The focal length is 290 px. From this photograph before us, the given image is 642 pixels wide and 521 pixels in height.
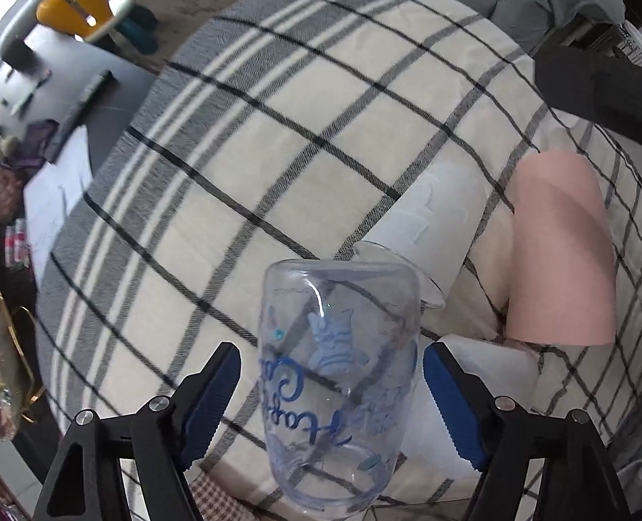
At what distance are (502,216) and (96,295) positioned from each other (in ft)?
0.953

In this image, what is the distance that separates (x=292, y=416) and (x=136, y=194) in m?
0.173

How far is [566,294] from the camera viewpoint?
0.100 m

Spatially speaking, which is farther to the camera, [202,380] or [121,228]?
[121,228]

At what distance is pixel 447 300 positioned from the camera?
0.159 meters

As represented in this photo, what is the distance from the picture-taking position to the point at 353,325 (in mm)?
89

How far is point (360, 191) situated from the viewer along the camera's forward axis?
16.5cm

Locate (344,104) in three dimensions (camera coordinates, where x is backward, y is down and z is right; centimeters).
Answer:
(-16.8, -10.2, 1.4)

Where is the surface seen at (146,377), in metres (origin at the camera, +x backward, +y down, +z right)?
(-0.160, 0.079, -0.121)

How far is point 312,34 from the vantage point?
17.1 centimetres

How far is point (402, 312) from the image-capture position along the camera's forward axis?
9.5 centimetres

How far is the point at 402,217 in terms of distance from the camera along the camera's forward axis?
123 mm

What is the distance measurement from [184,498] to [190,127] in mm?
201

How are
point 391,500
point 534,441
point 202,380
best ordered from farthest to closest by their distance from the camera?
point 391,500 > point 202,380 > point 534,441

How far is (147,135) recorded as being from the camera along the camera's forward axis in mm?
169

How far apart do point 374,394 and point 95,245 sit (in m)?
0.209

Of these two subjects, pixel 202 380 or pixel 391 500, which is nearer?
pixel 202 380
